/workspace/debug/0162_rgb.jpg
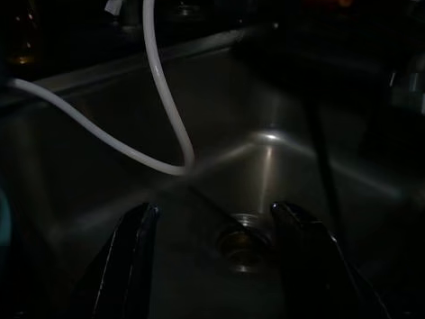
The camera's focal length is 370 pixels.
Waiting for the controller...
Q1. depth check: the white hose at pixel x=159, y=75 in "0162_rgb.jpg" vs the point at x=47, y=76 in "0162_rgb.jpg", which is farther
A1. point at x=47, y=76 in "0162_rgb.jpg"

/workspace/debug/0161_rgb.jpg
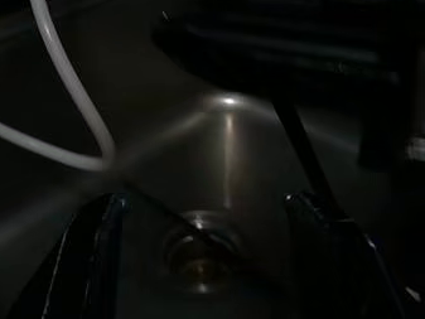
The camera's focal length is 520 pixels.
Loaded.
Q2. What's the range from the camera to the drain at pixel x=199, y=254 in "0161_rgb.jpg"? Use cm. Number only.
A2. 53.7

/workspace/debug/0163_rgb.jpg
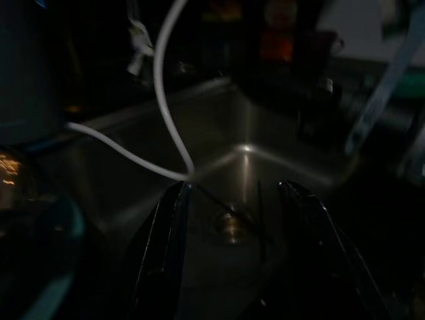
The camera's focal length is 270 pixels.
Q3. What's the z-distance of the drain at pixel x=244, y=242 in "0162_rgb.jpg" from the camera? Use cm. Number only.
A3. 52.7

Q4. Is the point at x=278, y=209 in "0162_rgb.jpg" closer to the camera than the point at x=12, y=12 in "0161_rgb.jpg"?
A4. yep

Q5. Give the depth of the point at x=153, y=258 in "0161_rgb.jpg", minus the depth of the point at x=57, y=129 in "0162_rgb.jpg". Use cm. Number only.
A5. 10.8

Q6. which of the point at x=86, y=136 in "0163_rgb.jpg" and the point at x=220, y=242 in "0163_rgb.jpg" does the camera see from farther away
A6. point at x=220, y=242 in "0163_rgb.jpg"

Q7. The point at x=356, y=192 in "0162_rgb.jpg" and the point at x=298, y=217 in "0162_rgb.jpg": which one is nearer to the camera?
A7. point at x=298, y=217 in "0162_rgb.jpg"

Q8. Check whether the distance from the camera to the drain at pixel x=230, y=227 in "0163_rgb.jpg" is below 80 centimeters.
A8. yep

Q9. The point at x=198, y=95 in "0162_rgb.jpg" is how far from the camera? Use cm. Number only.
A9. 57.7

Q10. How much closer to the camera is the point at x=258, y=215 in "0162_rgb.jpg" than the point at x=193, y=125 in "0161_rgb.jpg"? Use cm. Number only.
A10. 9.3

